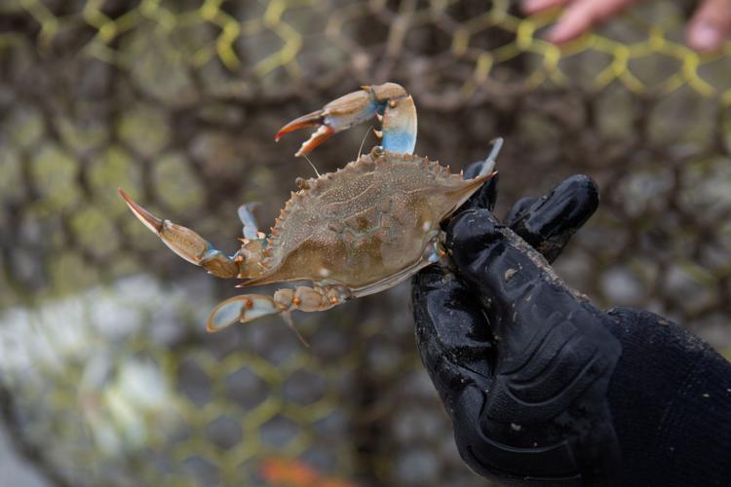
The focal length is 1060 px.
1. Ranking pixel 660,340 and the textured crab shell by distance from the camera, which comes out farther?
textured crab shell
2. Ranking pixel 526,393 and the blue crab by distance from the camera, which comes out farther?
blue crab
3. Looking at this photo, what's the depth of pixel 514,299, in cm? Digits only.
34.5
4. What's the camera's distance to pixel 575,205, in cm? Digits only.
36.5
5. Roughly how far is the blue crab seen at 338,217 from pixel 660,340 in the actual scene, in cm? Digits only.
12.5
